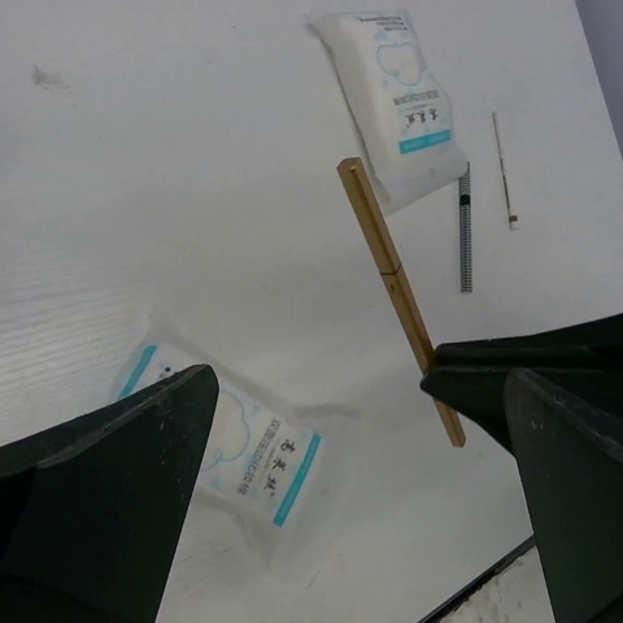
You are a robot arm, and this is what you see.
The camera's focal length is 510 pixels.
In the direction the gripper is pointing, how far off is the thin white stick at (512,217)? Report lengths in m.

0.324 m

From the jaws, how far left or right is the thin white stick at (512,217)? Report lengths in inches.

5.4 in right

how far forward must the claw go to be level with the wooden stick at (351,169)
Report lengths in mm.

45 mm

